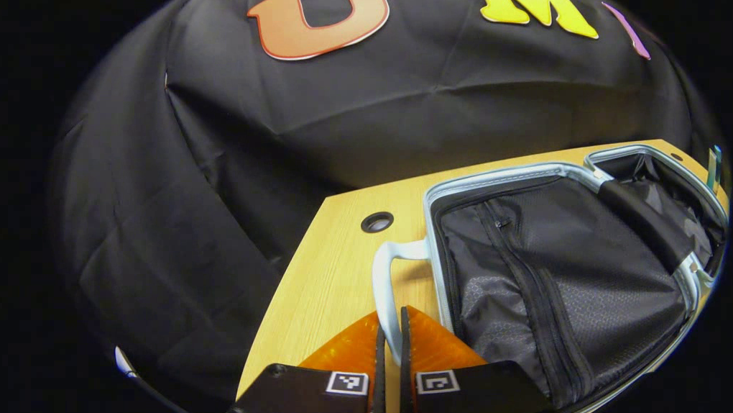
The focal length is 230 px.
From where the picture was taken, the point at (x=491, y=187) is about 10 in away.
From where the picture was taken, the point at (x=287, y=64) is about 14 in away.
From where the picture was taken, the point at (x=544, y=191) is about 9 in away.
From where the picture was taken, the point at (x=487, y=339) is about 5 in away.
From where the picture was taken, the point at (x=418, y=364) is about 3 in away.
